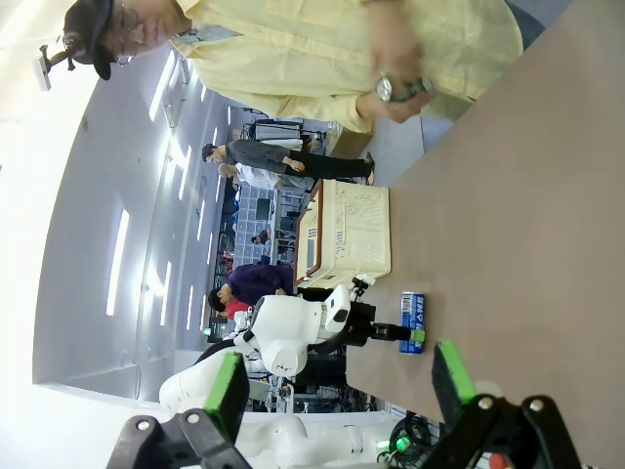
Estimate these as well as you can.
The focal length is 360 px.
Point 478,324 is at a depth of 0.57m.
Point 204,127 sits 5.29m from the camera.
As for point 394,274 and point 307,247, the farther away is point 307,247.
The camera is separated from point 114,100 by 2.51m.
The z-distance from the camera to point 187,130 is 4.80m.
